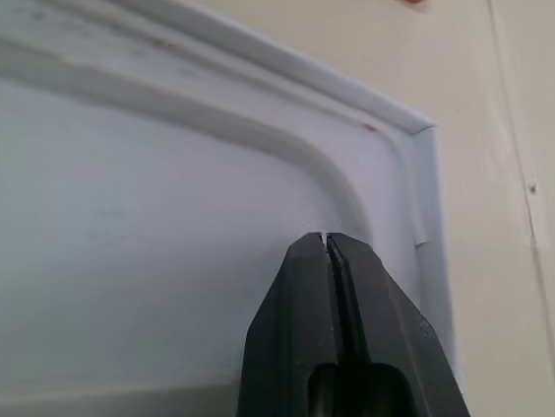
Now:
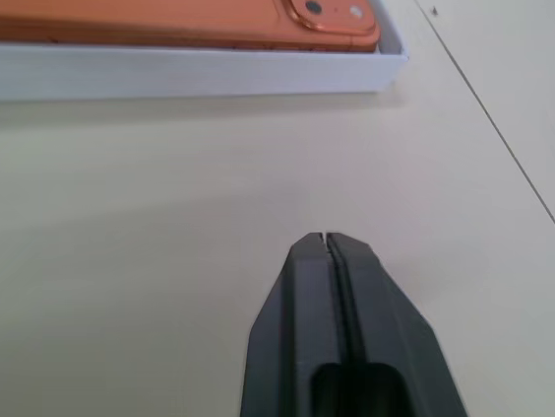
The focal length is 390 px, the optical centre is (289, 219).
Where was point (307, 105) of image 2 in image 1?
hidden
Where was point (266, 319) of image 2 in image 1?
on the gripper
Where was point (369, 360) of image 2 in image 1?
on the gripper
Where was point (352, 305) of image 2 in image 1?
on the gripper
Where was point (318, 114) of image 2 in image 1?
hidden
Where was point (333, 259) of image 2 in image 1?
on the gripper
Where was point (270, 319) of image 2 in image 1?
on the gripper
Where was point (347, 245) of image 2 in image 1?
on the gripper
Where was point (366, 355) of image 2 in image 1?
on the gripper
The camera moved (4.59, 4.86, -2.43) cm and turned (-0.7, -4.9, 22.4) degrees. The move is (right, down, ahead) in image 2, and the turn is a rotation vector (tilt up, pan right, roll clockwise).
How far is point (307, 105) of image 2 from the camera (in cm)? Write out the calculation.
Match in image 1: hidden, so can't triangulate
Estimated depth: about 15.8 cm
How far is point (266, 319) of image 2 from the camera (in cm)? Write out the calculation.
Match in image 1: it moves with the camera, so can't triangulate
Estimated depth: about 6.7 cm
